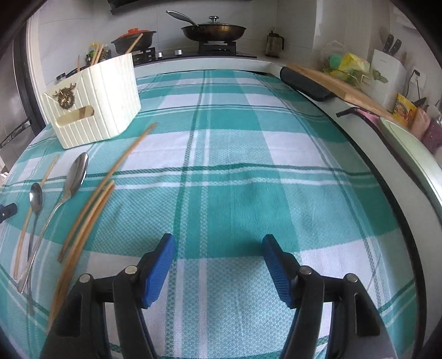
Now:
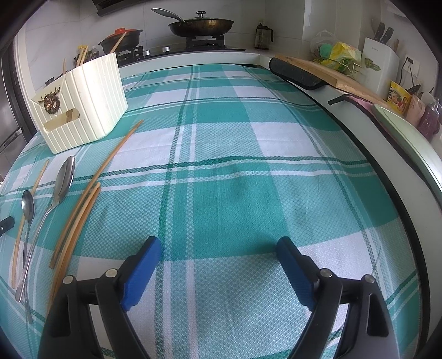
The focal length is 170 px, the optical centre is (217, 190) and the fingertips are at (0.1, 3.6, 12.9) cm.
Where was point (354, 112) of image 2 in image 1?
[361, 125]
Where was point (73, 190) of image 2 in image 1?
[85, 186]
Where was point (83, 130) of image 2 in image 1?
[96, 128]
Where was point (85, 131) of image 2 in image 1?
[99, 129]
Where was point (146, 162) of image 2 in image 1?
[161, 164]
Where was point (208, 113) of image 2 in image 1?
[221, 120]
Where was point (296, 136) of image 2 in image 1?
[305, 146]
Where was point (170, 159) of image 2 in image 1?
[185, 162]
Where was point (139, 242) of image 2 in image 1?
[153, 240]
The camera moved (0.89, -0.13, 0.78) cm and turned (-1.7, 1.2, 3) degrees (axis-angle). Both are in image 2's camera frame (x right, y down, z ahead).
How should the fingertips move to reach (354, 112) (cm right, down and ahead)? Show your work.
Same point in image 1: (361, 125)
Lens distortion: too large to triangulate
Estimated depth ≈ 17.4 cm
Right of the camera ≈ 20.7 cm
Down from the camera ≈ -11.8 cm
From the fingertips = (right, down, depth) - fingertips = (20.7, -11.8, 17.4) - (0.1, 3.6, 12.9) = (20.6, -15.4, 4.5) cm
Between the fingers? no
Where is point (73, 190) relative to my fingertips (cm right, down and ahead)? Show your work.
Same point in image 1: (85, 186)
Lens distortion: too large to triangulate
Estimated depth ≈ 14.9 cm
Right of the camera ≈ -17.3 cm
Down from the camera ≈ 0.0 cm
From the fingertips = (right, down, depth) - fingertips = (-17.3, 0.0, 14.9) - (0.1, 3.6, 12.9) = (-17.4, -3.6, 2.0) cm
Between the fingers? no
